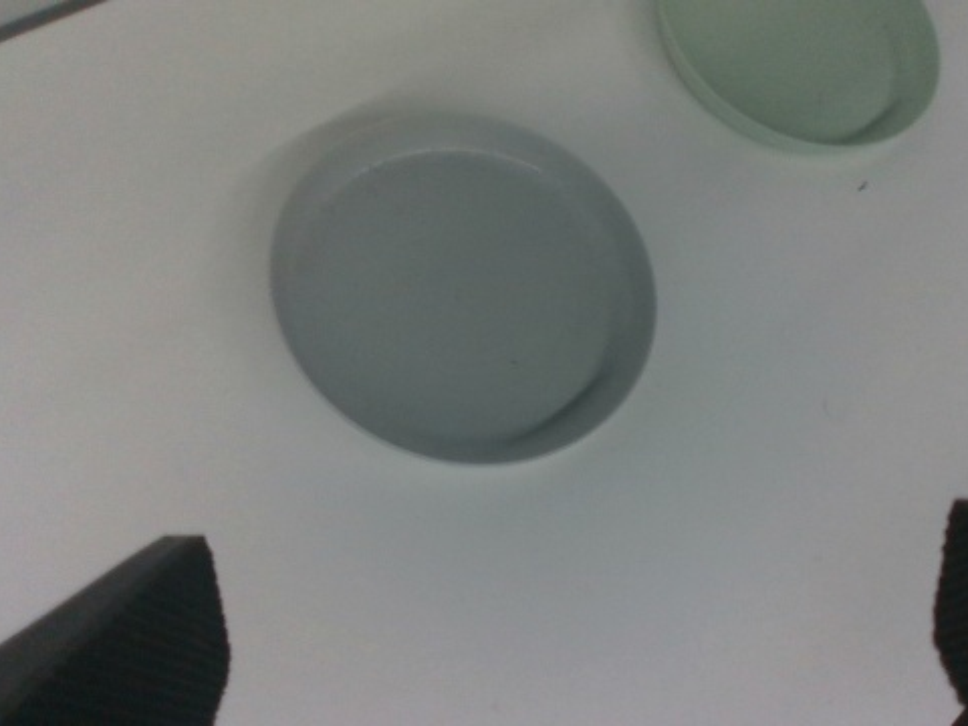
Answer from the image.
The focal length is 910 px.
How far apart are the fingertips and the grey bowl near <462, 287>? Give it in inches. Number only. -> 13.4
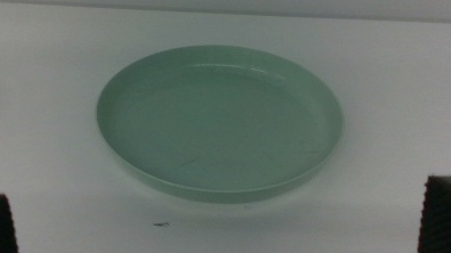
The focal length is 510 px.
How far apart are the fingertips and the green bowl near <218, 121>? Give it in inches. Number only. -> 11.7
